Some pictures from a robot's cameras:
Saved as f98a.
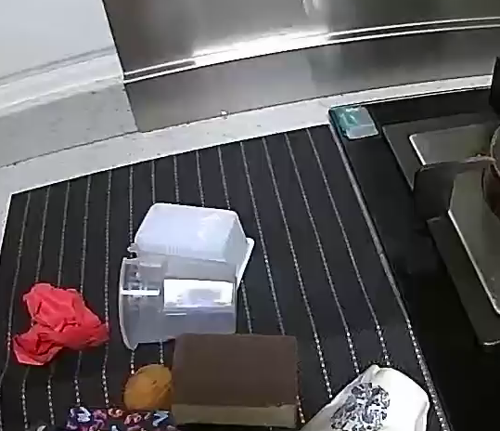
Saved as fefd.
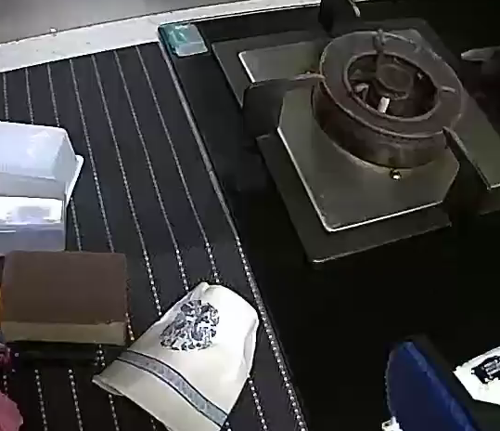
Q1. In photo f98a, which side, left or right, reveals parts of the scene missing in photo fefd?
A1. Left

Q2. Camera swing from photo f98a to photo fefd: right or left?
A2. Right

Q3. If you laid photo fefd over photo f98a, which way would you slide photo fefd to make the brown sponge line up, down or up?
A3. Down

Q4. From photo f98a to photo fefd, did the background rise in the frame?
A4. Yes

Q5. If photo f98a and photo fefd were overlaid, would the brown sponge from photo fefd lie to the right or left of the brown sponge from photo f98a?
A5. Left

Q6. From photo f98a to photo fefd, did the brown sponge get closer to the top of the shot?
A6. Yes

